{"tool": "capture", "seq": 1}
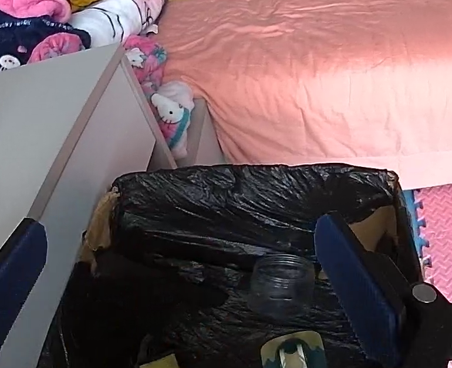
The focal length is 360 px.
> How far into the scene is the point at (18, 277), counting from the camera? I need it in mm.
88 millimetres
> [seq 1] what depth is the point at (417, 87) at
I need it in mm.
768 millimetres
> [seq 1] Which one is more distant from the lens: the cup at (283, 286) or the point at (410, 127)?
The point at (410, 127)
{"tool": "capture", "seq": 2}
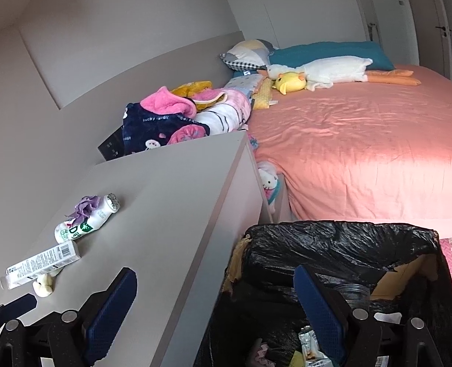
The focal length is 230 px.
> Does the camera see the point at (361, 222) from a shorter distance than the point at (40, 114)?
Yes
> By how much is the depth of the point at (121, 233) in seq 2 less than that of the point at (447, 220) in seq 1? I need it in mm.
646 millimetres
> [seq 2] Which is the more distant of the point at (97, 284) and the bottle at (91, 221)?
The bottle at (91, 221)
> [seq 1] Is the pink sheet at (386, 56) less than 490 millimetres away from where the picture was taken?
No
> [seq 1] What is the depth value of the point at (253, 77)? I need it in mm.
836 millimetres
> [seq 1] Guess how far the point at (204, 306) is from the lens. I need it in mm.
479 millimetres
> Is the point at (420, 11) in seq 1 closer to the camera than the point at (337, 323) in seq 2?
No
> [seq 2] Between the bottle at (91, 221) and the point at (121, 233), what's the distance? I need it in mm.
60 millimetres
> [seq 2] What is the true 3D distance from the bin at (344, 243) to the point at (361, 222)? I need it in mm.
42 millimetres
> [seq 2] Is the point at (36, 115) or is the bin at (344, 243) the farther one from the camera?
The point at (36, 115)
